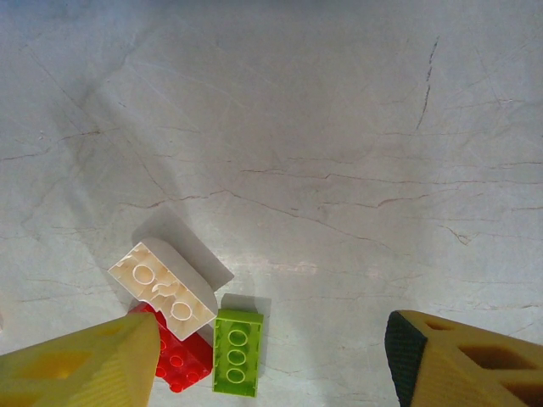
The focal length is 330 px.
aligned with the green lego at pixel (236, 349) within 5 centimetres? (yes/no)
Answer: No.
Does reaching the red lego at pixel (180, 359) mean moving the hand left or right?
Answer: Should be left.
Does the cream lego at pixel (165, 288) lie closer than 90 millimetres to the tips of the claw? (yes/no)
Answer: No.
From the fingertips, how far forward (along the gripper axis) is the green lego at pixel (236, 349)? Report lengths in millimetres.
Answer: Around 88 millimetres to go.
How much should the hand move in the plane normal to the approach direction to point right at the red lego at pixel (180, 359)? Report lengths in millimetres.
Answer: Aligning the claw with the red lego at pixel (180, 359) in the gripper frame takes 58 millimetres left and 112 millimetres down.
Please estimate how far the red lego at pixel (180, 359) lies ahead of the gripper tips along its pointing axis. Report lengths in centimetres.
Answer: Approximately 8.0 centimetres.
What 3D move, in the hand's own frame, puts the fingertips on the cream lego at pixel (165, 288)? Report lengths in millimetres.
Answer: Move the gripper 64 millimetres left, 63 millimetres down and 90 millimetres forward.
